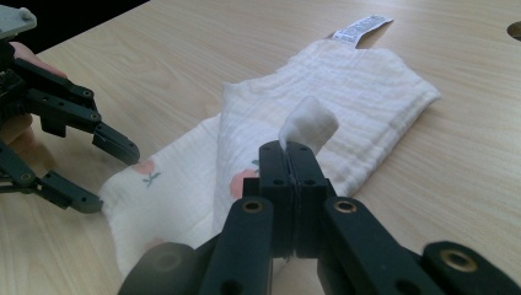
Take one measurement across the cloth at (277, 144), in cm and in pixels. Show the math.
Physical span ≈ 27.2 cm
Opposite edges: (110, 224), (421, 77)
Span in the image = √((421 − 110)² + (224 − 77)²) = 344 px
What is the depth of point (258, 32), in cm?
34.9
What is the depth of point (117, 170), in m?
0.229
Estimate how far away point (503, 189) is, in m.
0.164
